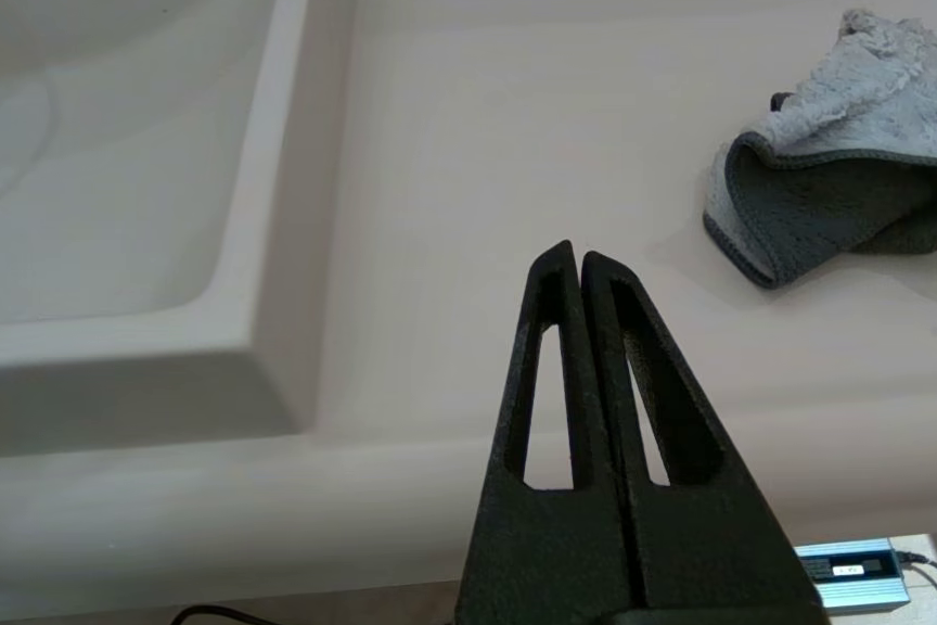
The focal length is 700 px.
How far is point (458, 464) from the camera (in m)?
0.234
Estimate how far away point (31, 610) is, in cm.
24.7
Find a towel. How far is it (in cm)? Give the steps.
Position in the image: (861, 173)
Edge pixels: (861, 10), (881, 253)
Size in the image = sqrt((881 - 861)**2 + (253 - 10)**2) = 244 px
True size ~ 9.4 cm
Distance from the camera = focal length * true size / size in the image = 700 * 9.4 / 244 = 27.0 cm
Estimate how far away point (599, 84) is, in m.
0.335
